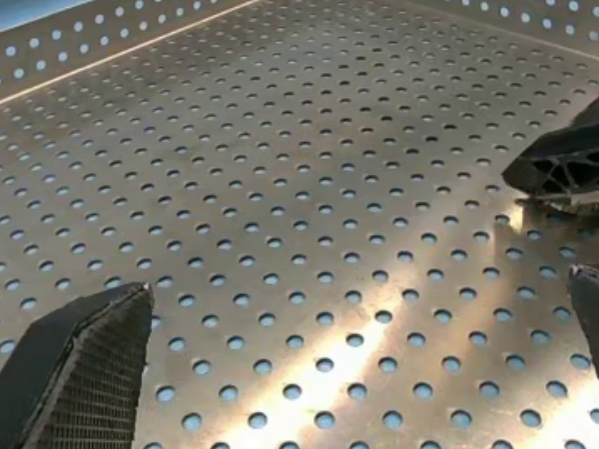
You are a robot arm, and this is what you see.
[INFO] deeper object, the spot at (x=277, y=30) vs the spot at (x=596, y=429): the spot at (x=277, y=30)
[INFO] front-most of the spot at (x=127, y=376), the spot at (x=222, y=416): the spot at (x=127, y=376)
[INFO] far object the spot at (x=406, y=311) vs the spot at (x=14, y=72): the spot at (x=14, y=72)
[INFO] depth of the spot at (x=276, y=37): 17.0 inches
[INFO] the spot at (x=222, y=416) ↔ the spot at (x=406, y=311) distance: 3.1 inches
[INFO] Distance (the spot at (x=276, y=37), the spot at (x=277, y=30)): 0.5 inches
